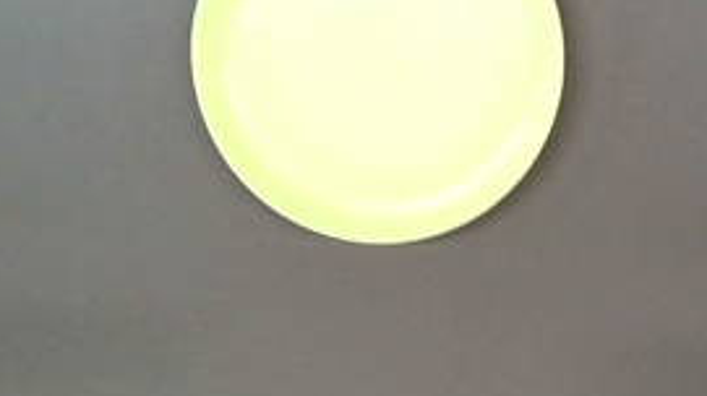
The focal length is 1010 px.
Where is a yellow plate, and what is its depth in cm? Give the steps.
Location: (379, 61)
Endpoints: (191, 56), (562, 56)
Size in pixels = 562 - 191 = 371 px
Physical size ≈ 18.3 cm
Distance from the camera = focal length × physical size / size in pixels = 1010 × 18.3 / 371 = 49.8 cm
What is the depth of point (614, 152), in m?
0.510
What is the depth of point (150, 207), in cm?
52.8
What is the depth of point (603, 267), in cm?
51.7
